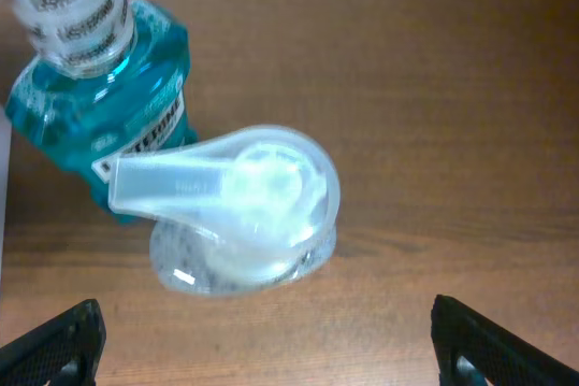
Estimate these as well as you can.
the teal mouthwash bottle near (95,106) depth (from camera): 123 millimeters.
pre-approach gripper alignment for the teal mouthwash bottle near (95,106): 58 millimeters left, 47 millimeters up.
